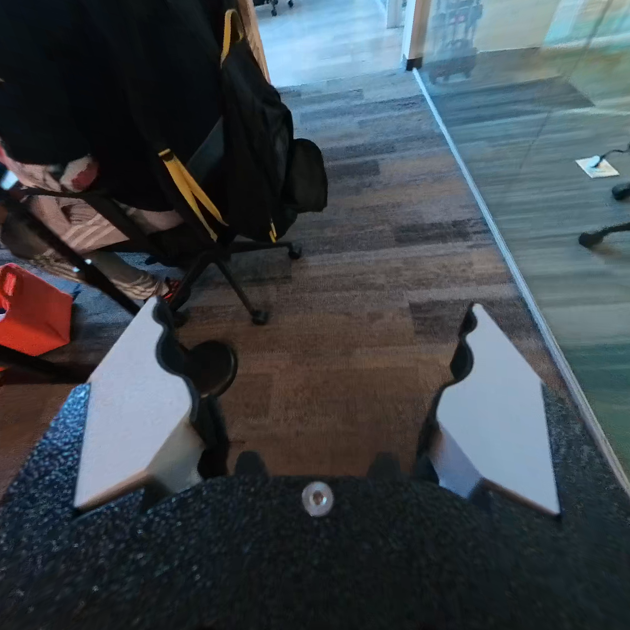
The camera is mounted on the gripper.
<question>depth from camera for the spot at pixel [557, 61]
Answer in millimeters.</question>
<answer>1262</answer>
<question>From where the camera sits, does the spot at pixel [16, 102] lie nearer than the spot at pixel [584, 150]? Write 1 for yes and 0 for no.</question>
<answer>1</answer>
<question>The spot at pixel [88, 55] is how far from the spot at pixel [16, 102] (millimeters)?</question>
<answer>144</answer>
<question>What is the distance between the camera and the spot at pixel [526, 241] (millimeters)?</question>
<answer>1190</answer>
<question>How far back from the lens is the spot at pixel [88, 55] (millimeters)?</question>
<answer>465</answer>
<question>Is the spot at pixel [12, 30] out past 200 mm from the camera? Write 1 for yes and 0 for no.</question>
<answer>1</answer>
